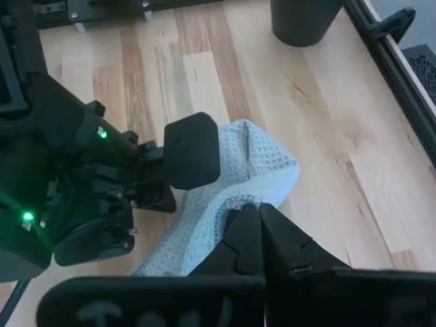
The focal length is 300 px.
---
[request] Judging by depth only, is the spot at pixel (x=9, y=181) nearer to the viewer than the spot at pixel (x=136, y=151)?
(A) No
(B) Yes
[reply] B
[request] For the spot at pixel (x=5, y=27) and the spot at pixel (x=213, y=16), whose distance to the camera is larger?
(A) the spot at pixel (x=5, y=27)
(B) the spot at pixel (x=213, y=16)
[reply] B
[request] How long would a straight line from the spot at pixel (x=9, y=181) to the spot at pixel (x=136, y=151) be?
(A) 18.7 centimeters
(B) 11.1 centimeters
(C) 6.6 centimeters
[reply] B
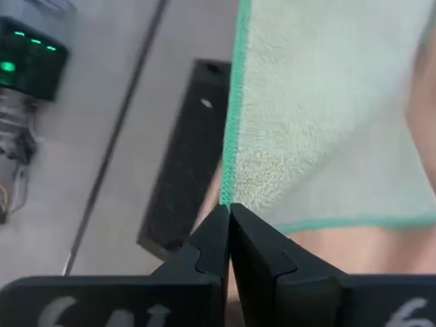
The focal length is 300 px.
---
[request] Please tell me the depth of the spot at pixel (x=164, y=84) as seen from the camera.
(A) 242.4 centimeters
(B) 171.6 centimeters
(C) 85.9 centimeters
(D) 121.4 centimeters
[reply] B
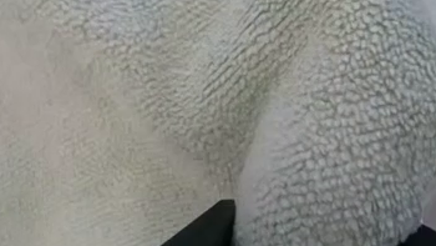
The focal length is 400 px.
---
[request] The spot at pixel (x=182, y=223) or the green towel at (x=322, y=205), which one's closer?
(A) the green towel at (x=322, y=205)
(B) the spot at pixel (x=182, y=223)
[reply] A
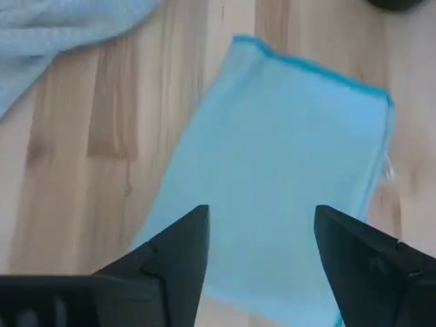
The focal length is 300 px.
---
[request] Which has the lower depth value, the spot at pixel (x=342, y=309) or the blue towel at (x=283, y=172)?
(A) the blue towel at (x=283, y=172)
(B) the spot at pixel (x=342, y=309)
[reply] B
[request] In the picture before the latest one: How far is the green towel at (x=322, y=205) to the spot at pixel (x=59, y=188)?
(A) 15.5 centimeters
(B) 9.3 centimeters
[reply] B
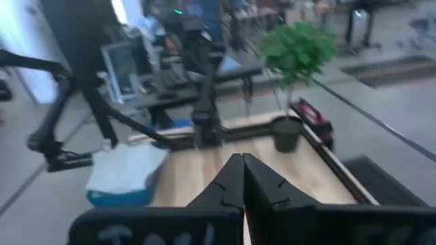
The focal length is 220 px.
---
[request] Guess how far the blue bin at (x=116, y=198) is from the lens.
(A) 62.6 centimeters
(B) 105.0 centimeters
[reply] A
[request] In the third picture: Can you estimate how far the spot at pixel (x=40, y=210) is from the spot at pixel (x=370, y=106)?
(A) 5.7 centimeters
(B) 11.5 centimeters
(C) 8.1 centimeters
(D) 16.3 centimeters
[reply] B
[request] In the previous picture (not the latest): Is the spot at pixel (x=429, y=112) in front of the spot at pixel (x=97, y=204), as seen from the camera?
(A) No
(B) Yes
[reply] A
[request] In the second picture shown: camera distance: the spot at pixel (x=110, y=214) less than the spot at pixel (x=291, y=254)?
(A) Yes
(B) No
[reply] B
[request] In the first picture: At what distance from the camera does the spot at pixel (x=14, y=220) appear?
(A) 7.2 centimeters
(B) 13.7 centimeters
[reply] B
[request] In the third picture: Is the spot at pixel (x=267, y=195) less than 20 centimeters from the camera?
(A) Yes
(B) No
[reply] A
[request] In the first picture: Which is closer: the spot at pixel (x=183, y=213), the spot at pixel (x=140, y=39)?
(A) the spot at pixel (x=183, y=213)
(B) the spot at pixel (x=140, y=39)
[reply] A
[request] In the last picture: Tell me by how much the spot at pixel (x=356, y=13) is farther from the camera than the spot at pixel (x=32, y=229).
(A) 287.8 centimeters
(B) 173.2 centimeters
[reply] A
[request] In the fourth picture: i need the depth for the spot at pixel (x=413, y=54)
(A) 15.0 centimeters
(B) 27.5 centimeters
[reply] B
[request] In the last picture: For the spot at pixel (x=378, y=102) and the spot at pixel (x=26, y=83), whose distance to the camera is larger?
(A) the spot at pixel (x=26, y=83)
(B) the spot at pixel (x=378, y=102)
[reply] A
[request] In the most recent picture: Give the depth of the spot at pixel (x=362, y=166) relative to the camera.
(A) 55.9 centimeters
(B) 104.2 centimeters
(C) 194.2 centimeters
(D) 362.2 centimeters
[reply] B
